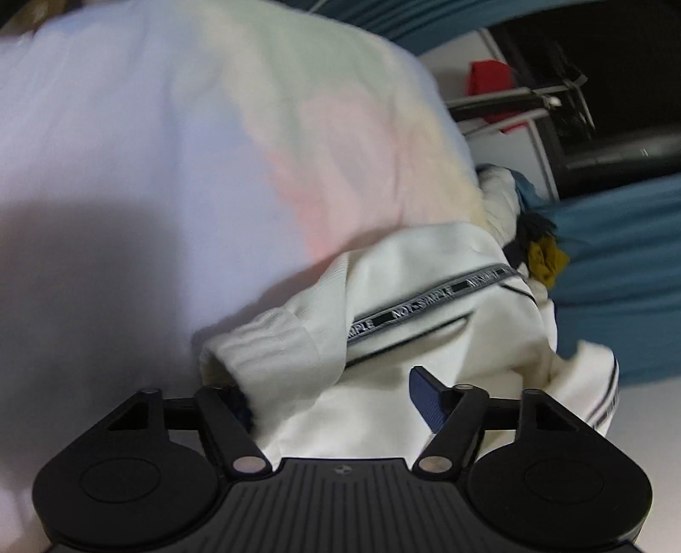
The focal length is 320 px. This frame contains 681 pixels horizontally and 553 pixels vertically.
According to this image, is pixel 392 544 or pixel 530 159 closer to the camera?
pixel 392 544

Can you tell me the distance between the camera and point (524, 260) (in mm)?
1177

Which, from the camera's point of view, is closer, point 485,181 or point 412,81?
point 412,81

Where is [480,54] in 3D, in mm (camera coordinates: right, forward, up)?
(648, 1146, 1196)

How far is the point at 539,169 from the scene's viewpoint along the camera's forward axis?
134.8cm

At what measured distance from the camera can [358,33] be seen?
0.327 meters

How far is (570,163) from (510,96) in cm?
77.0

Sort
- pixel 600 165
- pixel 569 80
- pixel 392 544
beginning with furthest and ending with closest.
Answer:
pixel 600 165, pixel 569 80, pixel 392 544

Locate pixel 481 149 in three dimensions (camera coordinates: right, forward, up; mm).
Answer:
(680, 1437, 755)

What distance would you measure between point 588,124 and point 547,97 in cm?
97.8

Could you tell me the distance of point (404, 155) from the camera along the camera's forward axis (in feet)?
1.161

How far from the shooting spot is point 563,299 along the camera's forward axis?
156.2 centimetres

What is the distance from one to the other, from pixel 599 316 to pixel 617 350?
1.098 ft

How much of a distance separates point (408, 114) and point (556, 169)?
1.494m

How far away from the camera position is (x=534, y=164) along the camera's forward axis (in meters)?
1.347

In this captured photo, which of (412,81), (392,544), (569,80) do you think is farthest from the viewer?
(569,80)

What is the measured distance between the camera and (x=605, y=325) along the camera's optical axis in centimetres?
147.0

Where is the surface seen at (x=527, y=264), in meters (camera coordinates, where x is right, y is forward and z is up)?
(0.740, 1.184, 0.124)

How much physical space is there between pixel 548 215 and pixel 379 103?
1345 mm

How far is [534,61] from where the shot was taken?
43.21 inches

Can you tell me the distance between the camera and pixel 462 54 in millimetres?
1187

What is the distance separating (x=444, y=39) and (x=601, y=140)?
101.6 centimetres

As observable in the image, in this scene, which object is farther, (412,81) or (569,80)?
(569,80)
